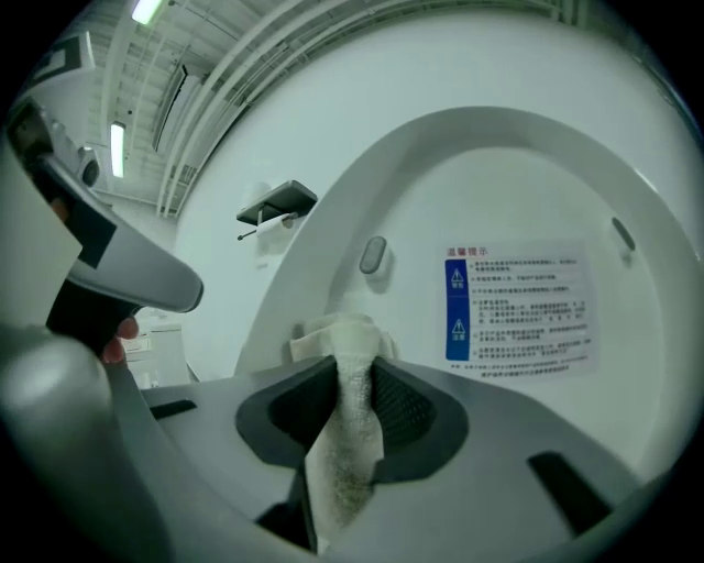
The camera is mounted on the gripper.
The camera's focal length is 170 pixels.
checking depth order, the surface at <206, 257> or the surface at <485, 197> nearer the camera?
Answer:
The surface at <485, 197>
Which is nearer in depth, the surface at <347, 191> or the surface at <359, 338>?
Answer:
The surface at <359, 338>
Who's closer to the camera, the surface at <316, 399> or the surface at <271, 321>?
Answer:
The surface at <316, 399>
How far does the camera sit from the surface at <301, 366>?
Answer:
8.7 centimeters
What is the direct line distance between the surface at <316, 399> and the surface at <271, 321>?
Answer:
6.0 centimeters
